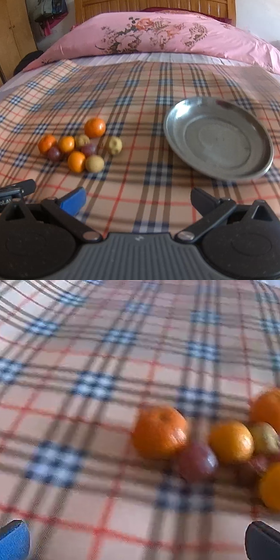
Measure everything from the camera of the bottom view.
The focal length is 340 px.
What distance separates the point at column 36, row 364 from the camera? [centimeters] The point at column 36, row 364 appears at a camera distance of 33.8 centimeters.
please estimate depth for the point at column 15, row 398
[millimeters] The estimated depth of the point at column 15, row 398 from the camera is 296 millimeters.
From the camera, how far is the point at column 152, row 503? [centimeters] In this image, the depth of the point at column 152, row 503 is roughly 22.3 centimeters.
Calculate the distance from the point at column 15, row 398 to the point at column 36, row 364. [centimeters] The straight-line distance between the point at column 15, row 398 and the point at column 36, row 364 is 5.7 centimeters.
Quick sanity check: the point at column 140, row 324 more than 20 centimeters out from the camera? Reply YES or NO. YES
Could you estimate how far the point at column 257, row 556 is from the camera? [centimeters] The distance between the lens and the point at column 257, row 556 is 11.7 centimeters.
